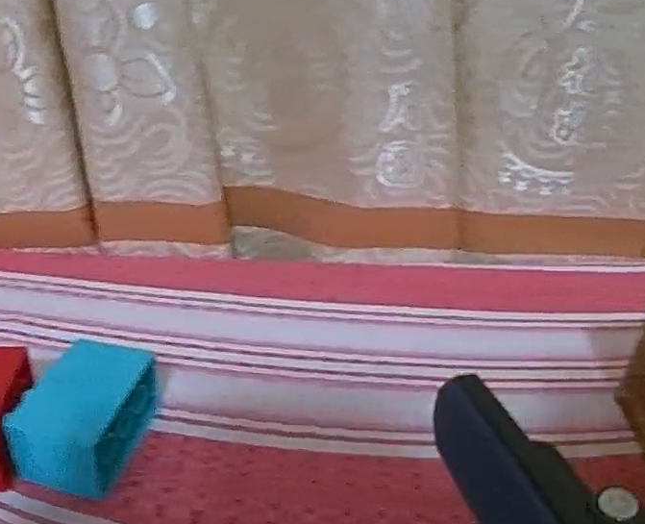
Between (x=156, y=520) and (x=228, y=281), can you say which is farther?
(x=228, y=281)

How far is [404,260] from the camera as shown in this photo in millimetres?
393

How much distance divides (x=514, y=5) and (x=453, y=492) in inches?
10.75

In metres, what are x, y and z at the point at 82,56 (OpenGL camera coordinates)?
(-0.137, 0.120, -0.307)

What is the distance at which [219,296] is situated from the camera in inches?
13.67

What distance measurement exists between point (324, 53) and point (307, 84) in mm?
23

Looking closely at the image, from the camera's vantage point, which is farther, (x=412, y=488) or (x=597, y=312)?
(x=597, y=312)

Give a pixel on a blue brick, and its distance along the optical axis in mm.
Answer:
(86, 431), 194 mm

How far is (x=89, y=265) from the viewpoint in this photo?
1.212ft

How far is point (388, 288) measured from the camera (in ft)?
1.189

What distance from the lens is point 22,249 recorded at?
0.380 meters

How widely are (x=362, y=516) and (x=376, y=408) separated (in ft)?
0.211

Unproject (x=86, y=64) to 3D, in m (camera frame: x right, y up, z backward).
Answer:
(-0.135, 0.115, -0.309)

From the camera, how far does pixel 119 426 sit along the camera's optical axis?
0.216 metres

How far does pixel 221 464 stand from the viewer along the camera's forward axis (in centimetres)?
22.8

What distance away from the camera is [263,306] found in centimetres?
33.9

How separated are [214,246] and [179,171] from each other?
5.9cm

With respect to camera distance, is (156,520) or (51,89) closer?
(156,520)
